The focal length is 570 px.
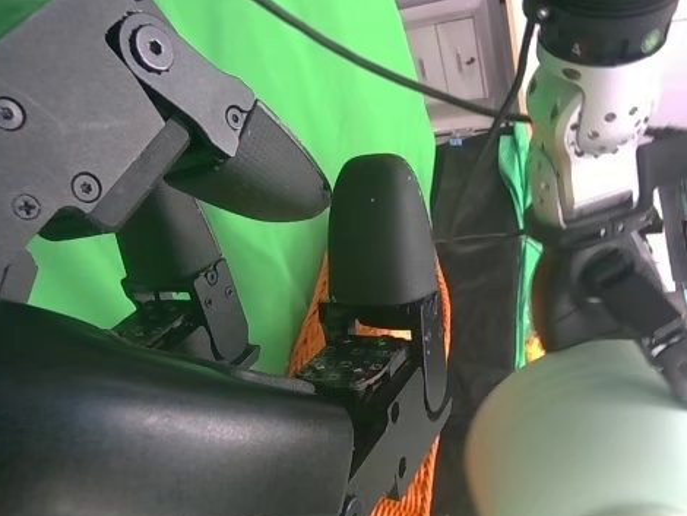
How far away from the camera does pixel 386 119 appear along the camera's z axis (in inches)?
28.27

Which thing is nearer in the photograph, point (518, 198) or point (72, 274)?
point (72, 274)

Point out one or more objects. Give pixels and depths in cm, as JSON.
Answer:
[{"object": "bowl", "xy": [608, 500], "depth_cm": 28.7}, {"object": "white cabinet", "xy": [455, 38], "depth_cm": 223.8}]

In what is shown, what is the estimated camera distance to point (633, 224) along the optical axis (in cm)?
32.2

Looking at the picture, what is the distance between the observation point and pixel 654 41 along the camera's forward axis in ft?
0.87

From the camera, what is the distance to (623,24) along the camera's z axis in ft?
0.85

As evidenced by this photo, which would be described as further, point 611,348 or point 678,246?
point 678,246

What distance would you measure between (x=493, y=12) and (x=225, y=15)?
198.9cm

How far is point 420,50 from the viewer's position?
2302mm

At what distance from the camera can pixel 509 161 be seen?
4.505 feet

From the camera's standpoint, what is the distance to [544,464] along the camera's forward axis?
310mm

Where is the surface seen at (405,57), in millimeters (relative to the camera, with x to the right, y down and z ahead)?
(88, -281, 806)

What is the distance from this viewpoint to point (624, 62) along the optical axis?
270 millimetres

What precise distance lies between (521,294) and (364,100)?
69.6 cm

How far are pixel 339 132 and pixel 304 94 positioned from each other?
3.03 inches

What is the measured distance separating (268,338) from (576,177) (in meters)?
0.24

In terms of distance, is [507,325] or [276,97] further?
[507,325]

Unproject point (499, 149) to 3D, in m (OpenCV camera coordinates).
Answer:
(0.387, -0.268, 1.410)
